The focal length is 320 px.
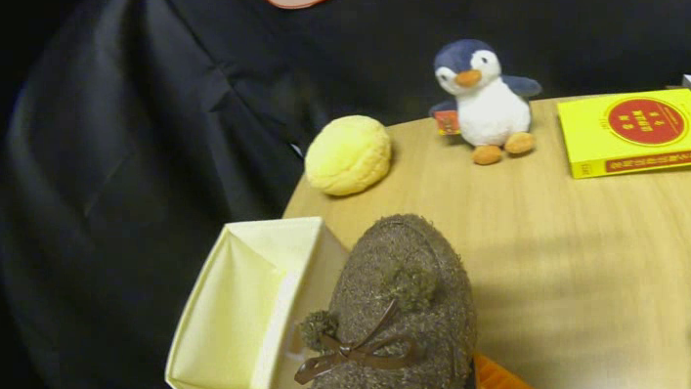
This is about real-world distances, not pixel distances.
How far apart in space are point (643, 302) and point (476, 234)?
0.808 feet

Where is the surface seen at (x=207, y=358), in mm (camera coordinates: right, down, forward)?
(-211, 232, 354)

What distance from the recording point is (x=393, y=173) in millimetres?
596

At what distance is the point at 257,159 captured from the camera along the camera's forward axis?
99.3 cm

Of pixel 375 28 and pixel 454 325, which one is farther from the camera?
pixel 375 28

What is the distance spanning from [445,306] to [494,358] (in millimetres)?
250

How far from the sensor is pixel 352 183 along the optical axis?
1.849 feet

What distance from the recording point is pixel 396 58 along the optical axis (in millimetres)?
698

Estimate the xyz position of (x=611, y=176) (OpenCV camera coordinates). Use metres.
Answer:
(0.374, -0.042, 0.346)

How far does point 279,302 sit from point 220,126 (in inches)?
25.83

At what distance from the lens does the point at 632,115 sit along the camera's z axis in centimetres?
34.0

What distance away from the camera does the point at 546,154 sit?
1.436ft

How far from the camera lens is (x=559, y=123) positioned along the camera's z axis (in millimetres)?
468

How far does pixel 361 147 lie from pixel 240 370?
0.44 metres

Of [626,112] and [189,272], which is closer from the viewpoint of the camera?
[626,112]

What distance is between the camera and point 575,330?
9.72 inches

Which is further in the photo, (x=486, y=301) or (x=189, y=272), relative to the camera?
(x=189, y=272)

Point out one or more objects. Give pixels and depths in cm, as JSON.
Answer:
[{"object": "desk", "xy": [607, 253], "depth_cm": 28.1}, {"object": "box", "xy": [245, 322], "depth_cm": 42.0}]
